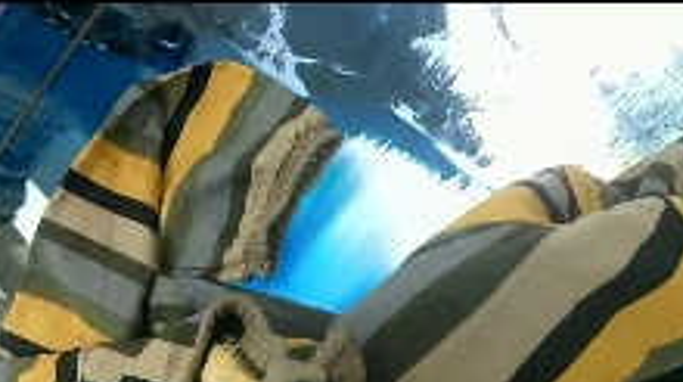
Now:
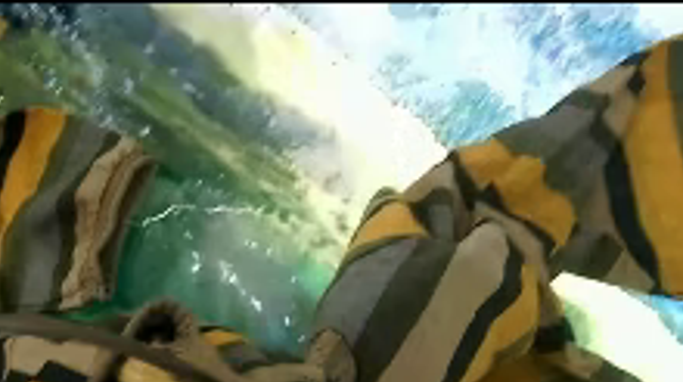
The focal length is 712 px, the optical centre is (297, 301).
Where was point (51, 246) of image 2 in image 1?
[219, 213]
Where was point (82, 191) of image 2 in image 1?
[260, 158]
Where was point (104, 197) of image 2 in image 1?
[282, 168]
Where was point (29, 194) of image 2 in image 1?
[206, 157]
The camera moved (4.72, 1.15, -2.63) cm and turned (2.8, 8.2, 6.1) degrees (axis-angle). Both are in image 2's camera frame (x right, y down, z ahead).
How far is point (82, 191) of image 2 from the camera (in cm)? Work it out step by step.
In image 1: (260, 158)
Lens distortion: small
With the camera's turn undone = (260, 158) rotated by (-2.8, -8.2, -6.1) degrees = (144, 202)
Disparity in x = 144 - 82 = 62 px
Pixels from centre = 144 - 297 = -153 px
Depth = (focal length · move right - pixels from centre · move ahead) / disparity = (712 · 4.72 - (-153) · (-2.63)) / 62 = (3360.64 - 402.39) / 62 = 2958.25 / 62 = 47.7 cm
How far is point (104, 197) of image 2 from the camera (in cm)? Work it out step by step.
In image 1: (282, 168)
Lens distortion: small
With the camera's turn undone = (282, 168) rotated by (-2.8, -8.2, -6.1) degrees = (167, 210)
Disparity in x = 167 - 104 = 63 px
Pixels from centre = 167 - 297 = -130 px
Depth = (focal length · move right - pixels from centre · move ahead) / disparity = (712 · 4.72 - (-130) · (-2.63)) / 63 = (3360.64 - 341.9) / 63 = 3018.74 / 63 = 47.9 cm
